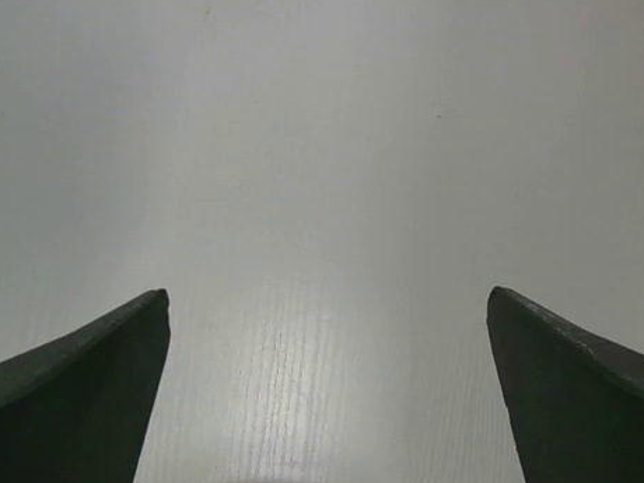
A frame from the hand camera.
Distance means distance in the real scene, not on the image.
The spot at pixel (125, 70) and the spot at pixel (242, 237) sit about 9.4 cm from each other.
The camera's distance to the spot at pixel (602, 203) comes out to 38.7 cm.
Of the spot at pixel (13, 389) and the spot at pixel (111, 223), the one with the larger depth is the spot at pixel (111, 223).
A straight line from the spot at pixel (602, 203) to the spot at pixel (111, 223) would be 33.2 cm long.
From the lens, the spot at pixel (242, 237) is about 26.9 cm away.
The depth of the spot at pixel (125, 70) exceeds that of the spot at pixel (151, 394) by 11.1 cm.
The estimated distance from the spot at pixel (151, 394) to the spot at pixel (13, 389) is 5.6 cm.
